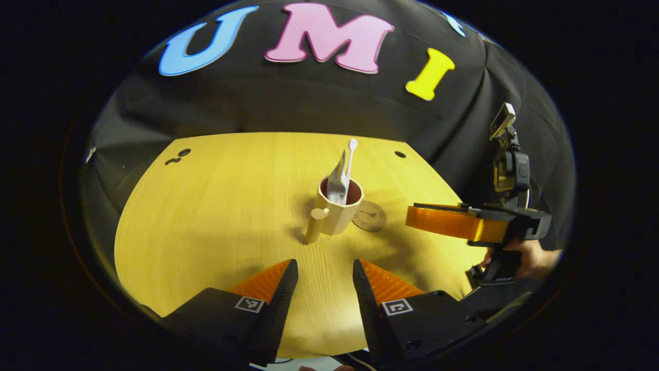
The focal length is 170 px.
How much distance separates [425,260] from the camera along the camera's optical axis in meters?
0.30

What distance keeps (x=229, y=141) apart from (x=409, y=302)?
0.64m

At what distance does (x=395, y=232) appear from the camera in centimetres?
35.2

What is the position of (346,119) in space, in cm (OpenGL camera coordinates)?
(6.7, 29.6, -55.4)

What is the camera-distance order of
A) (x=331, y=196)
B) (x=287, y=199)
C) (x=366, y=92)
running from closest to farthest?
1. (x=331, y=196)
2. (x=287, y=199)
3. (x=366, y=92)

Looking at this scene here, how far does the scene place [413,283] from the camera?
25.6 centimetres

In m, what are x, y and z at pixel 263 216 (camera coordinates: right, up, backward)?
(-0.133, -0.062, -0.316)

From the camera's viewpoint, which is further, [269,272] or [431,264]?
[431,264]

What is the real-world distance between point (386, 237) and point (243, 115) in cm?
59.1

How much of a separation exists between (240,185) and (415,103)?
2.272 ft

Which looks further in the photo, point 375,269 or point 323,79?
point 323,79

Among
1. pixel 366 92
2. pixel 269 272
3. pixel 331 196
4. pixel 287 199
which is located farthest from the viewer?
pixel 366 92

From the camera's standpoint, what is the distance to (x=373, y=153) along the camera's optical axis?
0.61 meters

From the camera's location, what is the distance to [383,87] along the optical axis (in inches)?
17.58

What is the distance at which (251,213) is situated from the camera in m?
0.31

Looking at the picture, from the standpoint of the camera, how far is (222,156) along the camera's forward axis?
1.394 ft

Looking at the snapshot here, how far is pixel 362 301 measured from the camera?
0.286 feet

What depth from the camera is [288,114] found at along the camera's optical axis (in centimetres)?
49.5

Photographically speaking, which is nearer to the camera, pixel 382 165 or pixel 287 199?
pixel 287 199

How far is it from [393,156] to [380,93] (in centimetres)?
29.8

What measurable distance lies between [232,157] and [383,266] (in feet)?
1.68

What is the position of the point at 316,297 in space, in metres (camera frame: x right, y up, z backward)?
(-0.020, -0.199, -0.217)

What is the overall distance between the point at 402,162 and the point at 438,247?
417 millimetres
